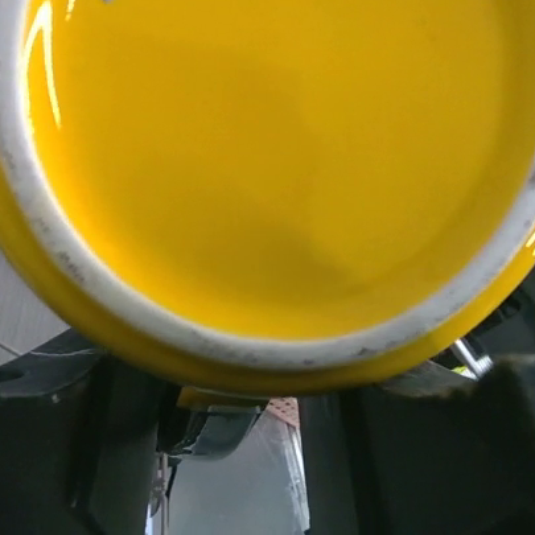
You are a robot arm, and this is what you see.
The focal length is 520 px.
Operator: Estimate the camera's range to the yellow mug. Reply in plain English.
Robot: Estimated at 2.6 in.
